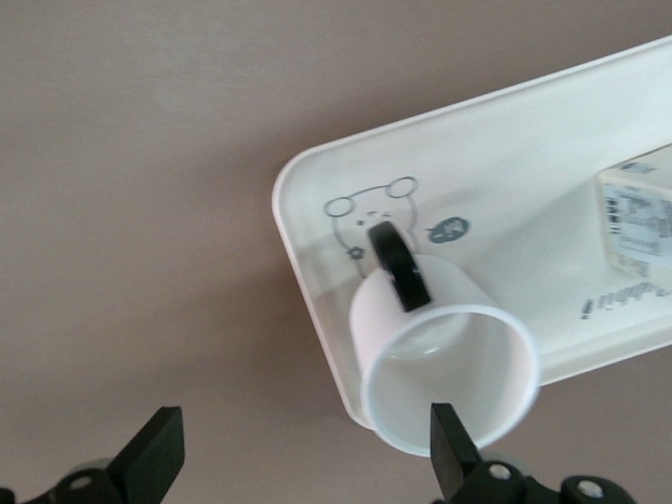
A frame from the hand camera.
- the cup @ (439, 348) z-depth (m): 0.310
- pixel (577, 78) depth (m): 0.254
- sensor-to-pixel (561, 45) distance (m): 0.248
- pixel (344, 224) ↔ the cup @ (439, 348) distance (m): 0.122
- line length pixel (642, 111) to pixel (627, 480) (m): 0.330
- pixel (344, 224) depth (m): 0.270
- pixel (627, 480) distance from lens (m): 0.382
